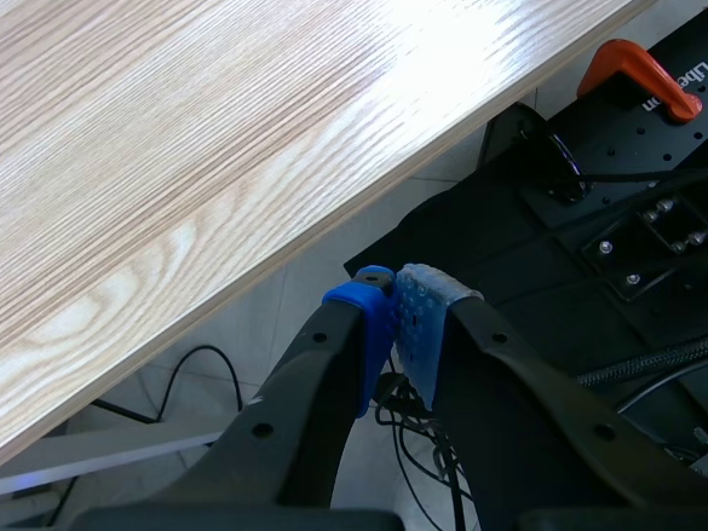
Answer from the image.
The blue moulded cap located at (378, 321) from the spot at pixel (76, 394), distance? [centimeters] Around 15.4 cm
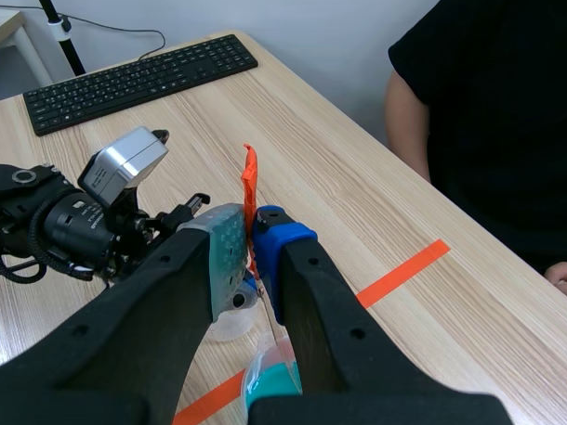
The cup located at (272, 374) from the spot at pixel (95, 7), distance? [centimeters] Around 89.8 cm
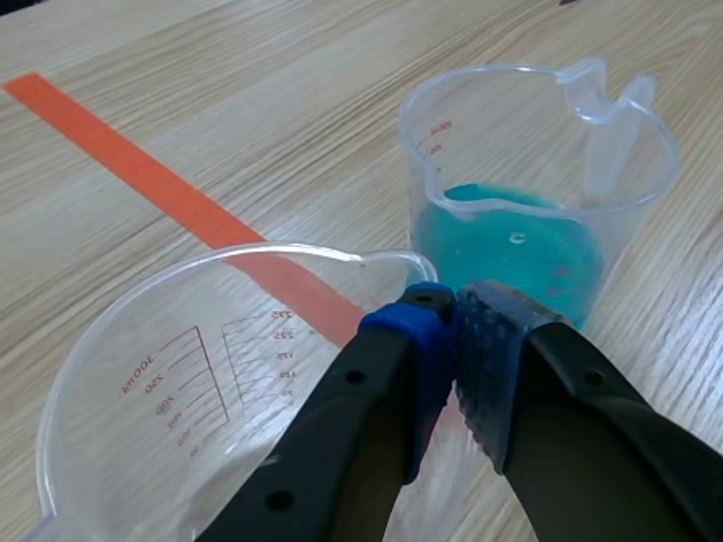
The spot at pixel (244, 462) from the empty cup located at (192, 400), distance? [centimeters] Around 3.7 cm
